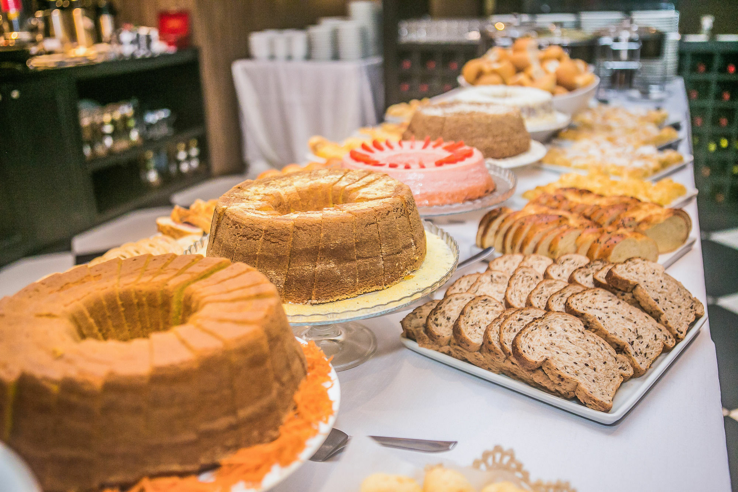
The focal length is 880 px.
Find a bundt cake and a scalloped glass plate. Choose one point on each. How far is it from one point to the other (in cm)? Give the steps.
Bundt cake: pixel (321, 233), depth ≈ 102.0 cm
Scalloped glass plate: pixel (375, 298), depth ≈ 103.8 cm
Gap across the image ≈ 9.9 cm
Depth gap = 103.8 − 102.0 = 1.8 cm
Distance = √(gap across the image² + depth gap²) = √(9.9² + 1.8²) = 10.1 cm
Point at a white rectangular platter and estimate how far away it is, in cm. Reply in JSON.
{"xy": [575, 407], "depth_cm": 94.9}
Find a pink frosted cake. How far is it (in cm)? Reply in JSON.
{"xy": [427, 169], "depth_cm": 137.9}
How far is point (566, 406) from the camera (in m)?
0.957
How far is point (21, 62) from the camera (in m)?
2.369
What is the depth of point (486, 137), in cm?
171.1
